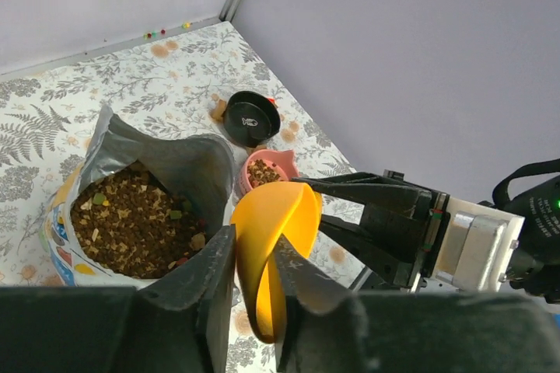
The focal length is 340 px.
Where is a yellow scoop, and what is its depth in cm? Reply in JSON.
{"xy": [279, 209], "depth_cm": 13.1}
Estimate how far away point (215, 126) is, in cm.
73.9
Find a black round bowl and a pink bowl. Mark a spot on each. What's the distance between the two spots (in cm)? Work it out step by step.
Black round bowl: pixel (252, 118), depth: about 75.8 cm
Pink bowl: pixel (279, 159), depth: about 72.1 cm
Difference in the image plane: about 11.3 cm
Depth difference = 75.8 - 72.1 = 3.7 cm
Total distance = sqrt(difference in the image plane^2 + depth difference^2) = sqrt(11.3^2 + 3.7^2) = 11.9 cm
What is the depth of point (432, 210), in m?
0.232
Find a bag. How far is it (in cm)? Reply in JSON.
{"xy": [190, 163], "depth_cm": 39.6}
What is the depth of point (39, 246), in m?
0.500
